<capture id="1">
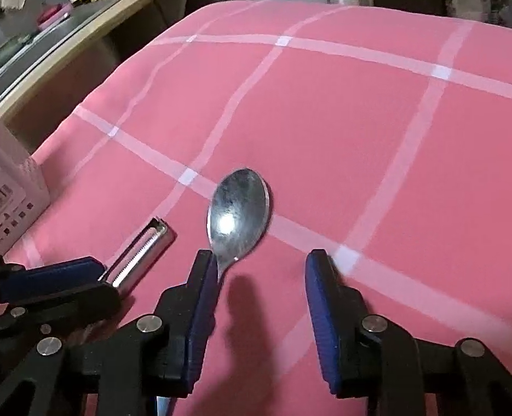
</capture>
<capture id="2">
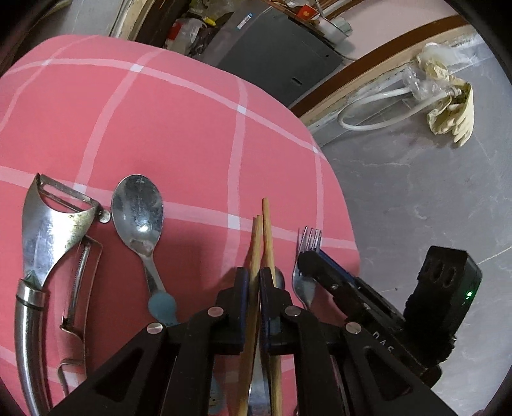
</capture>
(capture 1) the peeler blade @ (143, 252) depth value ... 15.9cm
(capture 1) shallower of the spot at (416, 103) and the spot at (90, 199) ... The spot at (416, 103)
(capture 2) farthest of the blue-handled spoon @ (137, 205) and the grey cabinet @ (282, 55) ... The grey cabinet
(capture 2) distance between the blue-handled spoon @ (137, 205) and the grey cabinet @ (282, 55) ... 95.3cm
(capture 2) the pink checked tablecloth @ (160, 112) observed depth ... 10.8cm
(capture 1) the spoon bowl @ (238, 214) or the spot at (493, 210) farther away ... The spoon bowl @ (238, 214)
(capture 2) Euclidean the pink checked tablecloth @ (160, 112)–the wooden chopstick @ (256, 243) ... 11.2cm
